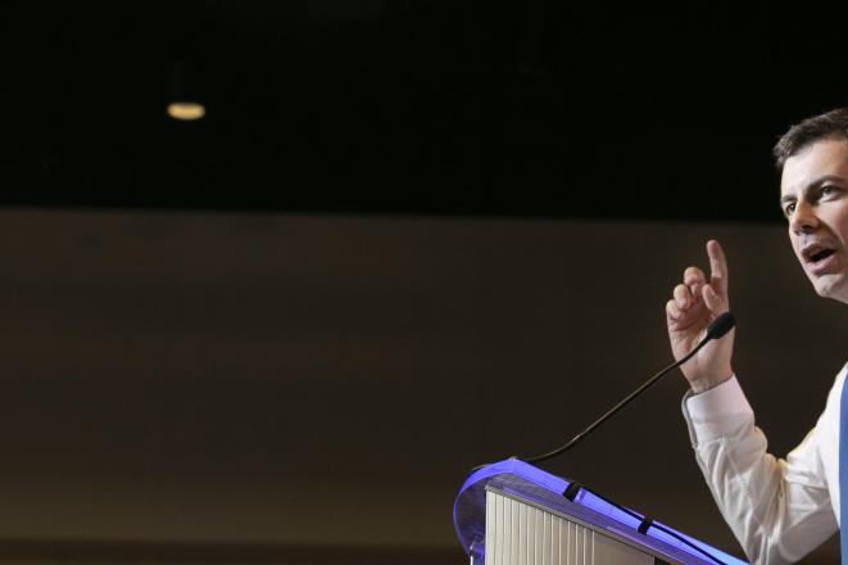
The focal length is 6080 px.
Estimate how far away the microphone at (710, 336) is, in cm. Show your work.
Opposite edges: (533, 464), (734, 316)
Physical size across the view ≈ 32.2 cm
Size in pixels = √((734 - 533)² + (464 - 316)²) = 250 px
Distance = focal length · physical size / size in pixels = 6080 · 32.2 / 250 = 783.1 cm
